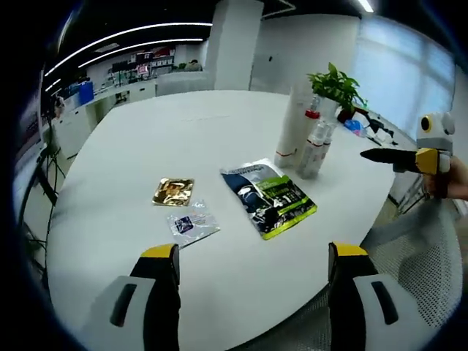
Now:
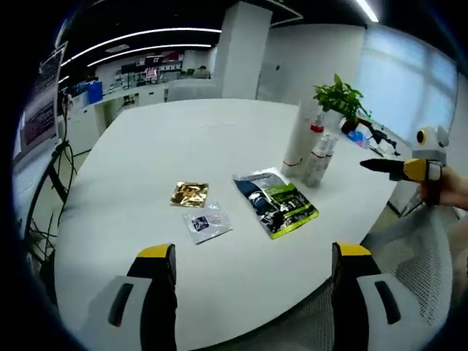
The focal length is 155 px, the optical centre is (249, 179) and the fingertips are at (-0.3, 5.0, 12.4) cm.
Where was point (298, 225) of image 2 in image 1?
[294, 223]
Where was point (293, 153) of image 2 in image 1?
[287, 142]
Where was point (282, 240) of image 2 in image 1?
[276, 240]
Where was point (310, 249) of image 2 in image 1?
[307, 249]
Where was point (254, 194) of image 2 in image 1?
[244, 188]
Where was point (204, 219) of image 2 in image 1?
[188, 219]
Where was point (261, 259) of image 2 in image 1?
[253, 264]
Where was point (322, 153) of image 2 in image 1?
[319, 142]
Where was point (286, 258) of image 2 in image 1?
[281, 261]
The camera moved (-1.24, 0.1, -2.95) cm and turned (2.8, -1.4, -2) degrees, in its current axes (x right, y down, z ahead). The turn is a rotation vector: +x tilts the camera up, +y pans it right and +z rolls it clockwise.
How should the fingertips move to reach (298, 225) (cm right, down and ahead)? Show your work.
Same point in image 1: (294, 223)
Lens distortion: small
Without the rotation = (294, 223) rotated by (-2.8, 1.4, 2) degrees = (297, 233)
Disparity in y = 233 - 225 = 8 px, too small to triangulate
Estimated depth ≈ 25.3 cm
Right of the camera ≈ 8.7 cm
Down from the camera ≈ 8.1 cm
From the fingertips = (right, down, depth) - fingertips = (8.7, 8.1, 25.3) - (-0.3, 5.0, 12.4) = (9.0, 3.1, 12.9) cm
Would closing now pinch that exact spot? no
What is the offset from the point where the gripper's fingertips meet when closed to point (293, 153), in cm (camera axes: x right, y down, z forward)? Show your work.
Same point in image 1: (287, 142)
Lens distortion: small
Without the rotation = (287, 142) rotated by (-2.8, 1.4, 2) degrees = (292, 151)
Disparity in y = 151 - 153 = -2 px, too small to triangulate
Estimated depth ≈ 32.7 cm
Right of the camera ≈ 9.8 cm
Down from the camera ≈ -5.8 cm
From the fingertips = (right, down, depth) - fingertips = (9.8, -5.8, 32.7) - (-0.3, 5.0, 12.4) = (10.1, -10.8, 20.3) cm
Would closing now pinch that exact spot? no
